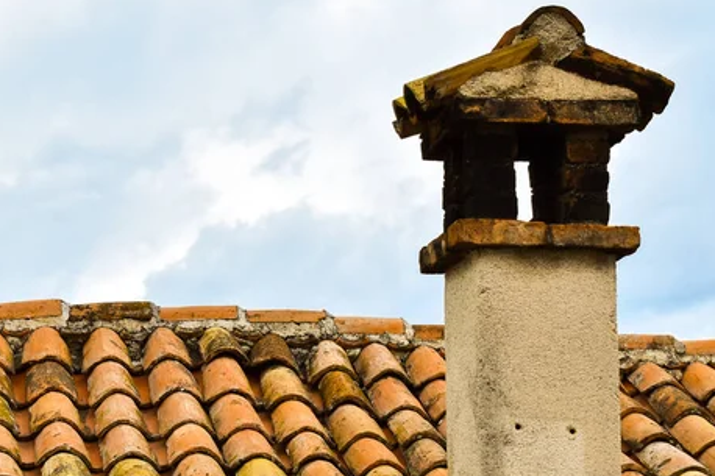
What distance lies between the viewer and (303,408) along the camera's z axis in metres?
13.8

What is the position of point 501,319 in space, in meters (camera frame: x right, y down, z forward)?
(0.52, 0.29, 10.94)

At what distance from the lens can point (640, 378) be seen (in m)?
15.7

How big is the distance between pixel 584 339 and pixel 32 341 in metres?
4.18

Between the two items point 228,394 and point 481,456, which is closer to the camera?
point 481,456

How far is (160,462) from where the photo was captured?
508 inches

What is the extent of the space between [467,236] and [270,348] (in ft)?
12.4

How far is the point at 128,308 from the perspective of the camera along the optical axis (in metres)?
14.9

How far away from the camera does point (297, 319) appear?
49.3 feet

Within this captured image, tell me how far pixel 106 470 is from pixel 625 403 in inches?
134

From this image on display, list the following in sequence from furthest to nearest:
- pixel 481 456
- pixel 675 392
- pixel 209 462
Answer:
pixel 675 392 > pixel 209 462 > pixel 481 456

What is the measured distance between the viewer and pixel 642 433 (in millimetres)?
14450

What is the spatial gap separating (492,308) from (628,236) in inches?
26.8

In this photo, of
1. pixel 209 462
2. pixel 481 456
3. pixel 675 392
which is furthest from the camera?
pixel 675 392

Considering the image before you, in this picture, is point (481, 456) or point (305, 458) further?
point (305, 458)

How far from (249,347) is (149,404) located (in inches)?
44.8

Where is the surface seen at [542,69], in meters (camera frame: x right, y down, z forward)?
(0.70, -0.64, 11.52)

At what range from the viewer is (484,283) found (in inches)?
433

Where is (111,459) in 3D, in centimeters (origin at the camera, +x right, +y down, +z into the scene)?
(-102, 92, 1262)

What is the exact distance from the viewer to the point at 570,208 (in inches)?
448

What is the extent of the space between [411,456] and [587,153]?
2.34m

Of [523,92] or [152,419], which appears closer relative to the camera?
[523,92]

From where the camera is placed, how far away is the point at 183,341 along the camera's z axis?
1479 centimetres
